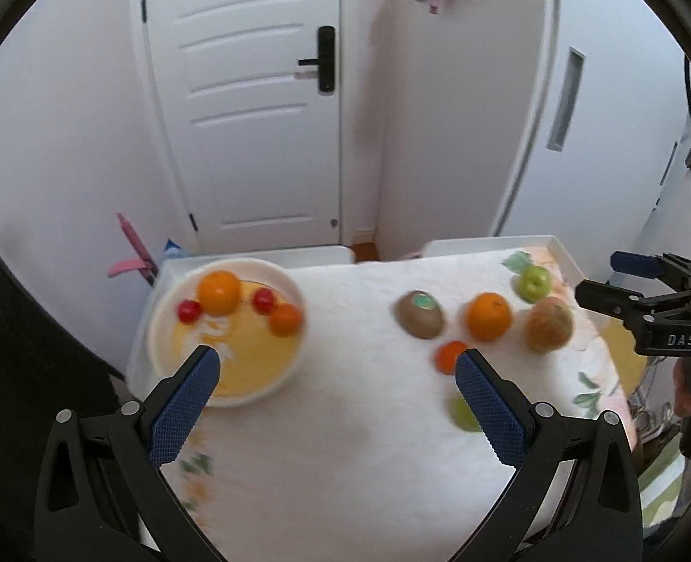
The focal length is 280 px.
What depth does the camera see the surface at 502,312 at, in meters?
0.290 meters
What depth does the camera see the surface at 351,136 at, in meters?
1.043 meters
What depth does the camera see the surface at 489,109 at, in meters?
0.392 meters
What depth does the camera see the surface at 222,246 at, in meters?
1.382 meters
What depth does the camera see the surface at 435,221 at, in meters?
0.731 meters
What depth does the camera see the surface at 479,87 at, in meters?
0.396 meters
